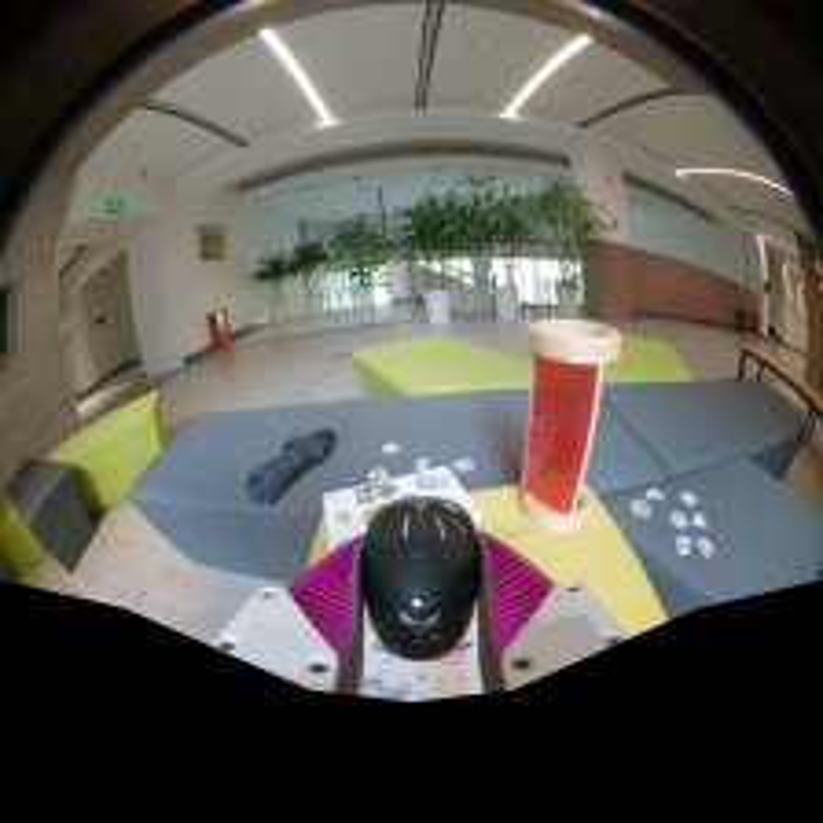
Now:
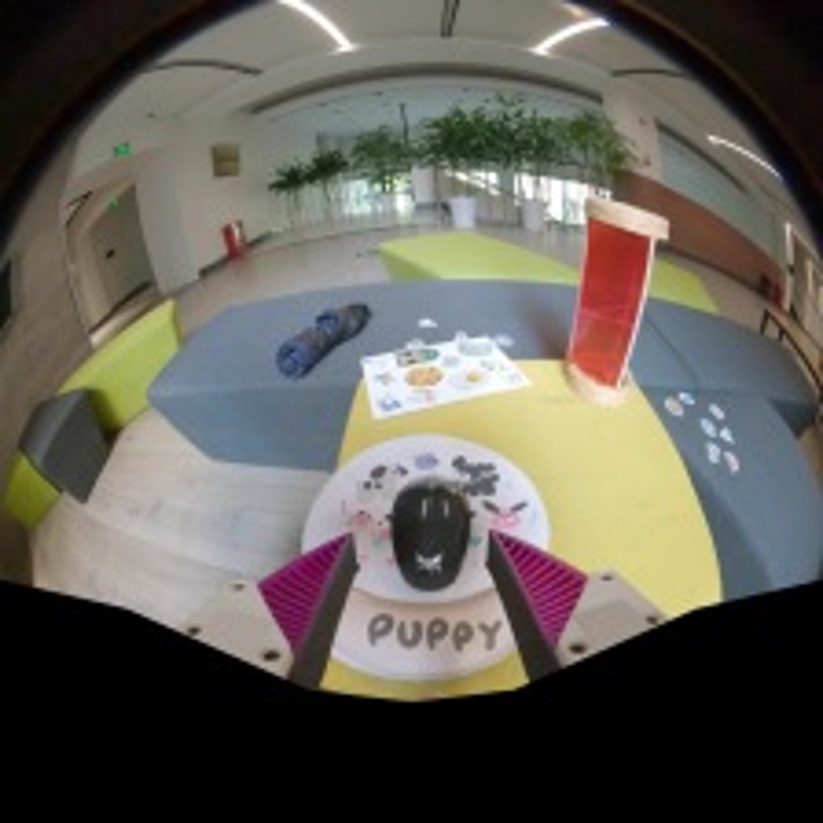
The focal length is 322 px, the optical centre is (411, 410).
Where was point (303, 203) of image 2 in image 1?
[284, 296]
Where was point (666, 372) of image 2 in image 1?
[633, 469]
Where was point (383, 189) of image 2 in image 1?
[362, 282]
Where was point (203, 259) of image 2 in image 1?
[188, 346]
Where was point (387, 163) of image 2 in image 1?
[365, 255]
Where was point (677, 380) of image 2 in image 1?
[645, 474]
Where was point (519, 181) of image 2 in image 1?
[492, 268]
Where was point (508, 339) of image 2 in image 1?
[469, 463]
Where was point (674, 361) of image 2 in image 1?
[643, 454]
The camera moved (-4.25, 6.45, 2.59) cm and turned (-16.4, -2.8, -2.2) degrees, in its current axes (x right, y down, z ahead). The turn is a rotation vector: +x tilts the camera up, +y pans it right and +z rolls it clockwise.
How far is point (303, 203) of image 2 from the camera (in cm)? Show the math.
Match in image 1: (284, 296)
Lens distortion: too large to triangulate
Depth by eye: about 489.4 cm
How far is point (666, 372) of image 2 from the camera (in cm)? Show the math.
Match in image 1: (633, 469)
Lens distortion: too large to triangulate
Depth by eye: about 49.6 cm
